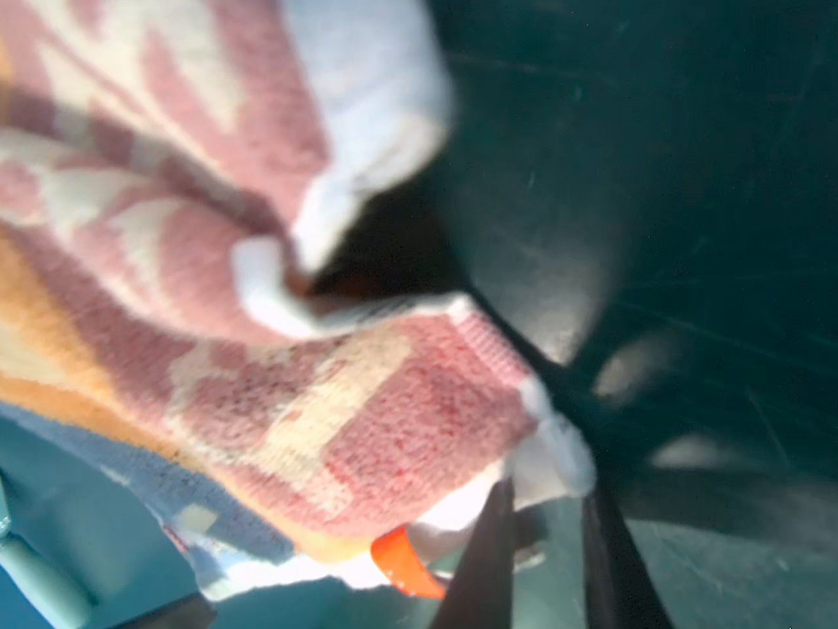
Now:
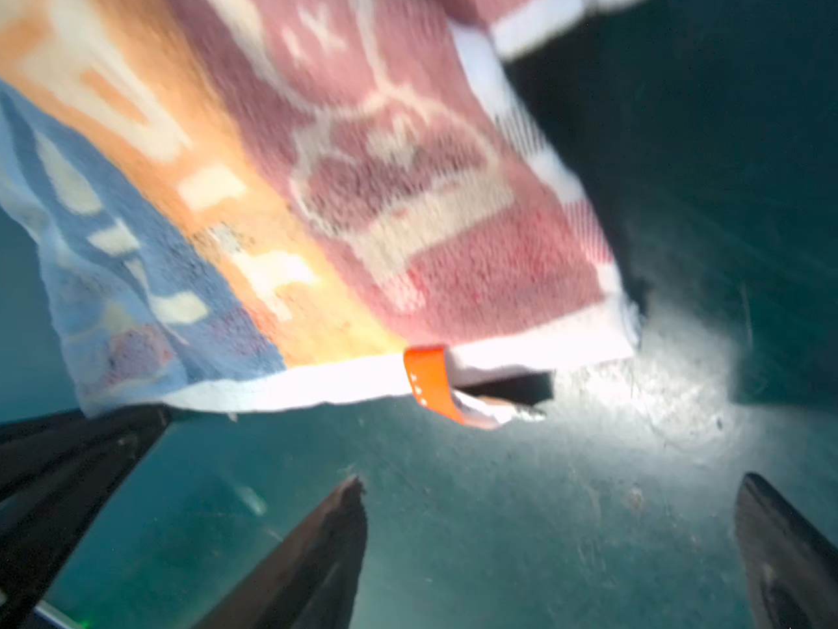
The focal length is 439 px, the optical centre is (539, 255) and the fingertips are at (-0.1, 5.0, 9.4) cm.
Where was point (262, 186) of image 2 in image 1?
[149, 431]
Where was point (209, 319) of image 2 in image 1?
[221, 523]
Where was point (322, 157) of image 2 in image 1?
[200, 382]
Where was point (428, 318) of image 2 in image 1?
[364, 513]
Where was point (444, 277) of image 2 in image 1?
[363, 457]
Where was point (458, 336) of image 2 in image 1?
[409, 513]
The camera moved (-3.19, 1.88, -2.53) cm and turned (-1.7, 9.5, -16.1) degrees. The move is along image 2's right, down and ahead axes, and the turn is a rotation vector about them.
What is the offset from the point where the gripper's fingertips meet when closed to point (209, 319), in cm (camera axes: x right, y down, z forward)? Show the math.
Match in image 1: (221, 523)
Lens distortion: small
Corrected for the turn = (221, 523) rotated by (1.7, -9.5, 16.1) degrees = (26, 425)
Disparity in x = 26 − 209 = -183 px
Pixels from centre = 26 − 539 = -513 px
Depth = (focal length × move right − pixels from centre × move ahead) ÷ disparity = (439 × (-3.19) − (-513) × (-2.53)) ÷ (-183) = (-1400.41 − 1297.89) ÷ (-183) = -2698.3 ÷ (-183) = 14.7 cm
Right of the camera ≈ -11.1 cm
Down from the camera ≈ 2.0 cm
From the fingertips = (right, down, depth) − fingertips = (-11.1, 2.0, 14.7) − (-0.1, 5.0, 9.4) = (-11.0, -3.0, 5.3) cm
Would the fingertips close on that exact spot? no
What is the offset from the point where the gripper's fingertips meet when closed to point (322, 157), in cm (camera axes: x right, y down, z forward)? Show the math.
Match in image 1: (200, 382)
Lens distortion: small
Corrected for the turn = (200, 382) rotated by (1.7, -9.5, 16.1) degrees = (43, 262)
Disparity in x = 43 − 322 = -279 px
Pixels from centre = 43 − 539 = -496 px
Depth = (focal length × move right − pixels from centre × move ahead) ÷ disparity = (439 × (-3.19) − (-496) × (-2.53)) ÷ (-279) = (-1400.41 − 1254.88) ÷ (-279) = -2655.29 ÷ (-279) = 9.5 cm
Right of the camera = (x − centre x) × depth ÷ focal length = (322 − 539) × 9.5 ÷ 439 = -4.7 cm
Down from the camera = (y − centre y) × depth ÷ focal length = (157 − 255) × 9.5 ÷ 439 = -2.1 cm
From the fingertips = (right, down, depth) − fingertips = (-4.7, -2.1, 9.5) − (-0.1, 5.0, 9.4) = (-4.6, -7.1, 0.1) cm
Would the fingertips close on that exact spot? no
